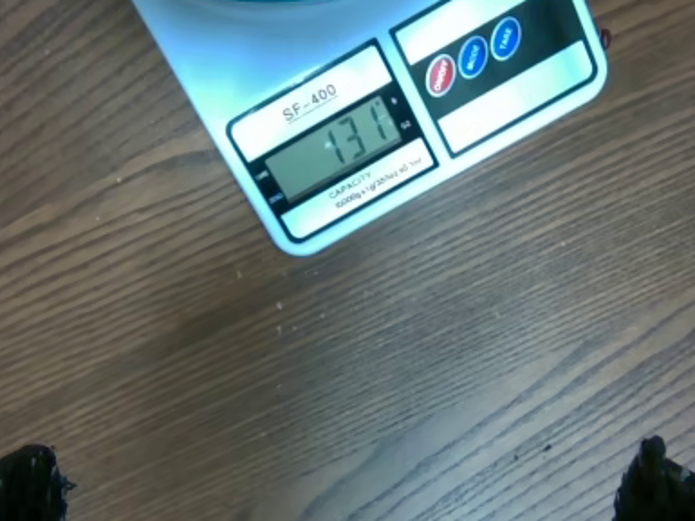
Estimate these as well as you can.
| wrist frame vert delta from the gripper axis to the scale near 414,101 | 31 mm up |
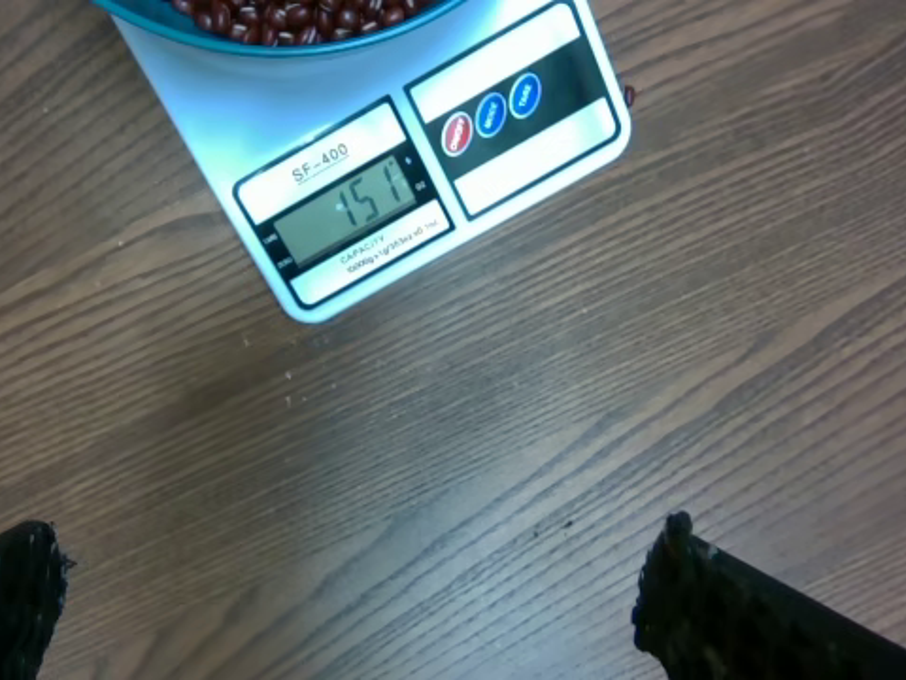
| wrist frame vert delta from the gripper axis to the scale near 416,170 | 28 mm up |
